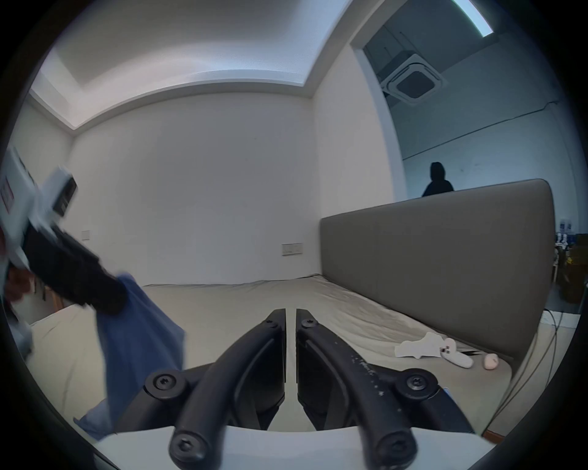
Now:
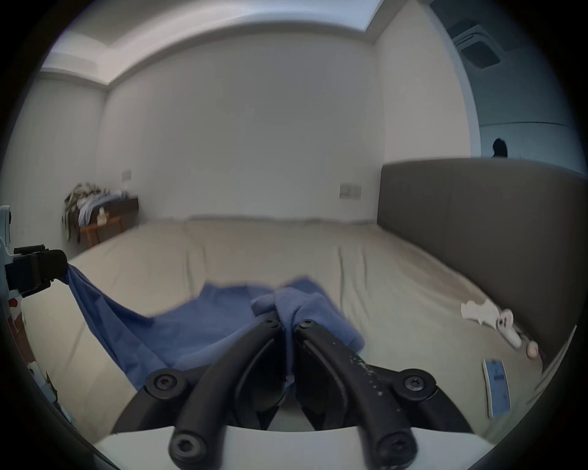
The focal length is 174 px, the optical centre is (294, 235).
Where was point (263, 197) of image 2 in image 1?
[211, 264]
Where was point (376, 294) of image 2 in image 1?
hidden
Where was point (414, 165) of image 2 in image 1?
[344, 219]
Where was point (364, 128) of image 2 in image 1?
[300, 188]
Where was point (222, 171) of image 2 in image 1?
[171, 240]
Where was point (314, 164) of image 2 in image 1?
[255, 229]
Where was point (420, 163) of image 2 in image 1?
[348, 216]
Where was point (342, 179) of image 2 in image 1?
[283, 239]
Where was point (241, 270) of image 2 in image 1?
[192, 341]
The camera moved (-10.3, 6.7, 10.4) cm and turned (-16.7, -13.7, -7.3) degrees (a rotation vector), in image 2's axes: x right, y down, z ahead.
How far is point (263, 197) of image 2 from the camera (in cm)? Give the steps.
Same point in image 1: (211, 264)
Lens distortion: too large to triangulate
Depth ~ 131.7 cm
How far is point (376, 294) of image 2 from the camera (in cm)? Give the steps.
Same point in image 1: hidden, so can't triangulate
Depth ~ 45.1 cm
